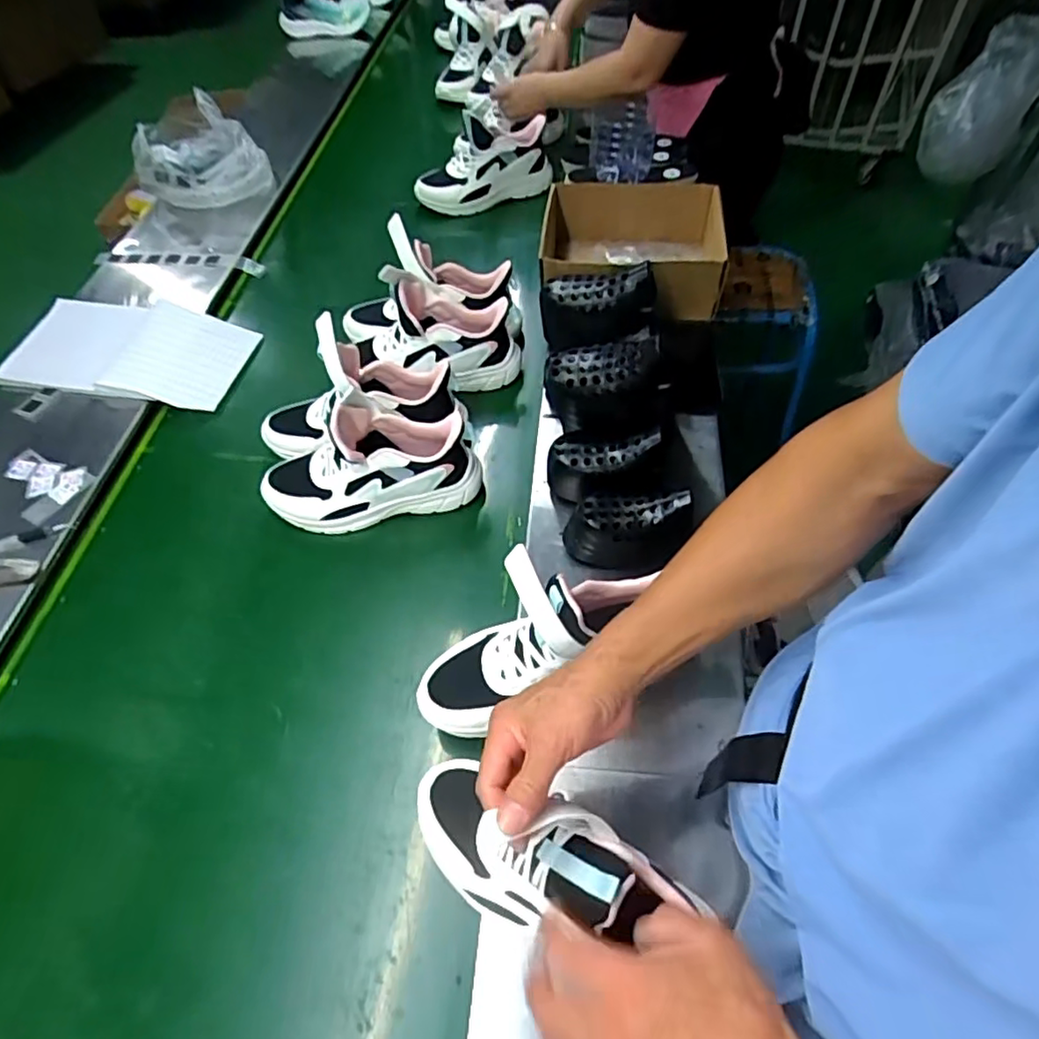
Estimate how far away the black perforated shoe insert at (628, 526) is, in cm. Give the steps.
Edge pixels: (562, 538), (693, 529)
Physical span ≈ 14.5 cm
Span in the image = √((693 - 562)² + (538 - 529)²) = 131 px
Focal length ≈ 610 px
Depth = focal length × physical span / span in the image = 610 × 14.5 / 131 = 67.5 cm
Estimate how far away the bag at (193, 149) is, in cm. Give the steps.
Edge pixels: (132, 154), (267, 154)
Physical span ≈ 25.9 cm
Span in the image = 267 - 132 = 135 px
Depth = focal length × physical span / span in the image = 610 × 25.9 / 135 = 117.0 cm
